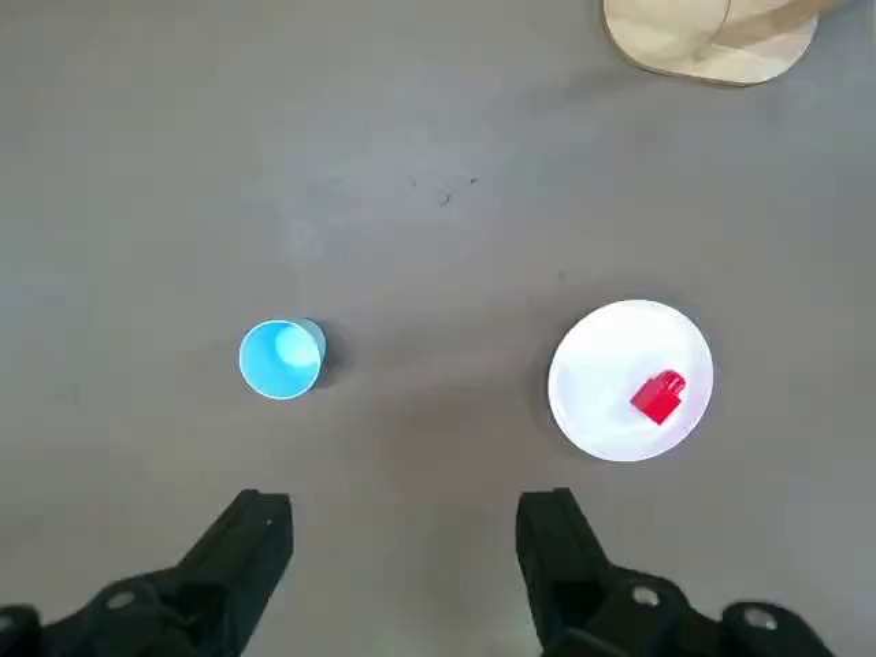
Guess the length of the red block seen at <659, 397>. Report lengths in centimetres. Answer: 5.5cm.
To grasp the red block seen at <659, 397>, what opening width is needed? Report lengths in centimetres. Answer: 3.9cm.
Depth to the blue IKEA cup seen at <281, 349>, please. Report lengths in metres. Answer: 0.570m.
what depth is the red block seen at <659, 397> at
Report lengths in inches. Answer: 22.7in.
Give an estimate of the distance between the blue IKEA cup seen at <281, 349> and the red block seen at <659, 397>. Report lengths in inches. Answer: 16.3in.
